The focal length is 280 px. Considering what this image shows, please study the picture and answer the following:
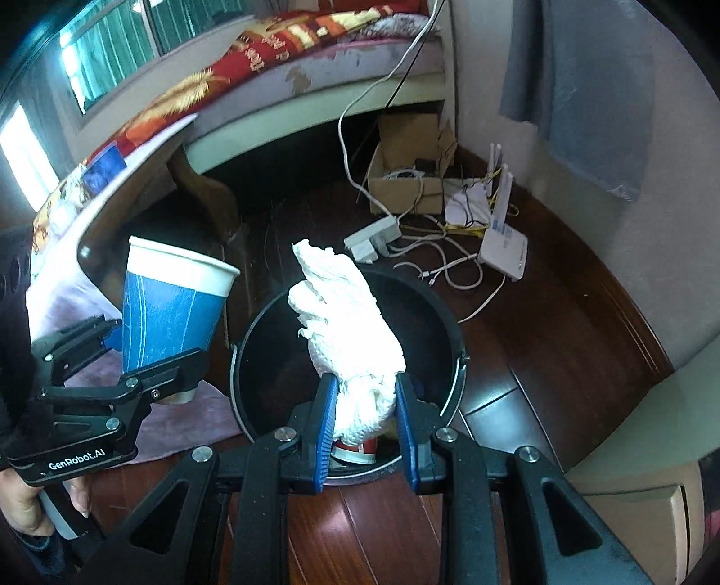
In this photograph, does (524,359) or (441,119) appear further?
(441,119)

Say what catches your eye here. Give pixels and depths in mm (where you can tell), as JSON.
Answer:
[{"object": "bed", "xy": [314, 59]}, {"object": "cardboard box", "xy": [407, 179], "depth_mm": 634}, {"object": "wooden table", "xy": [149, 171], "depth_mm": 238}, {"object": "cup", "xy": [173, 306], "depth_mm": 116}, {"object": "router", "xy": [503, 243], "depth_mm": 559}, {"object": "crumpled white tissue", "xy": [346, 324], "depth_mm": 115}]

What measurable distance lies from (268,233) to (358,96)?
0.487m

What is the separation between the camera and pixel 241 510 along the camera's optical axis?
45mm

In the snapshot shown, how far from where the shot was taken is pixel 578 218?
0.473 m

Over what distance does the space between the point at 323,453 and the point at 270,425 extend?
9.29 inches

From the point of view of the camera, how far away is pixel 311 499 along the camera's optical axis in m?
0.388

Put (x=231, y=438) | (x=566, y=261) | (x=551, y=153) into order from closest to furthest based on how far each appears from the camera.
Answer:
(x=551, y=153) < (x=231, y=438) < (x=566, y=261)

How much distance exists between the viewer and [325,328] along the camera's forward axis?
4.54 inches

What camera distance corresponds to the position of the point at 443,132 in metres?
0.688

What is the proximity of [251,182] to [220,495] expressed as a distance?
99.3 centimetres

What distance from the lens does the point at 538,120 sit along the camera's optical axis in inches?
12.91

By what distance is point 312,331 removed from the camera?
11.7 cm

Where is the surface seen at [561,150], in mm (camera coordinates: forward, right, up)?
(280, 297, 239)

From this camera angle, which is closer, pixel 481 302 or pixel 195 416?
pixel 195 416

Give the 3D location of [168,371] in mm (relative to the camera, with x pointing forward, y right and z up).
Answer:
(107, -94, -29)

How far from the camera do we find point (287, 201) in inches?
34.40

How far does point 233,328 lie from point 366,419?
1.528 ft
